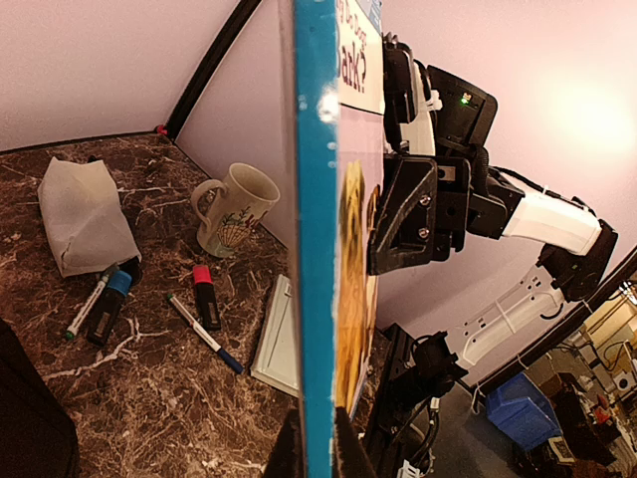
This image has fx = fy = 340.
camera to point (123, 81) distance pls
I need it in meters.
0.549 meters

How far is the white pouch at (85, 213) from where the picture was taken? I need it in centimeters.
37.0 centimeters

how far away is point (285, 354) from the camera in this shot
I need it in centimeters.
46.6 centimeters

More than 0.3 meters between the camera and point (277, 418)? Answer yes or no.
yes

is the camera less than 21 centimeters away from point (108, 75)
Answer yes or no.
no

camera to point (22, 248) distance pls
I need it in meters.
0.319 meters

